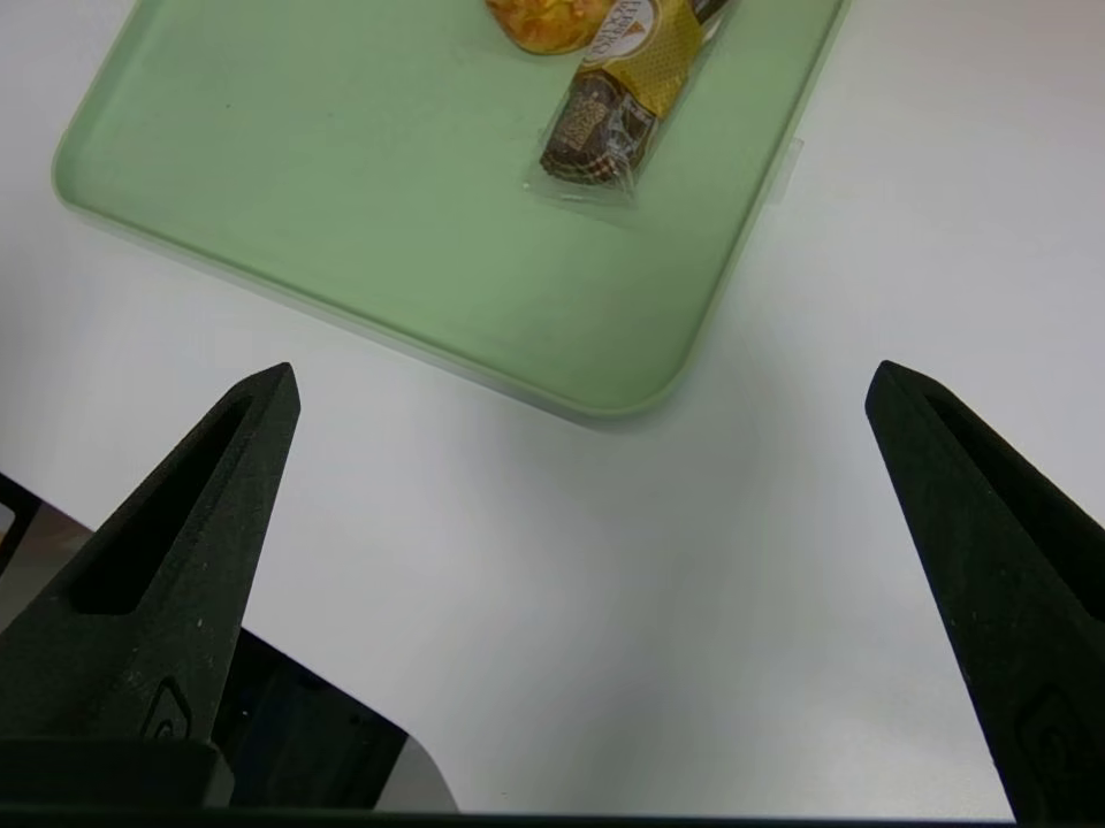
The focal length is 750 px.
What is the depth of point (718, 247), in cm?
30.0
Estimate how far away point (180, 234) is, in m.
0.39
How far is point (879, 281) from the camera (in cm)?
28.0
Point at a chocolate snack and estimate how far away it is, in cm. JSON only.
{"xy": [630, 78], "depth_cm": 29.7}
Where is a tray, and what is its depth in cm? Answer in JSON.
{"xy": [303, 136], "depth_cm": 38.1}
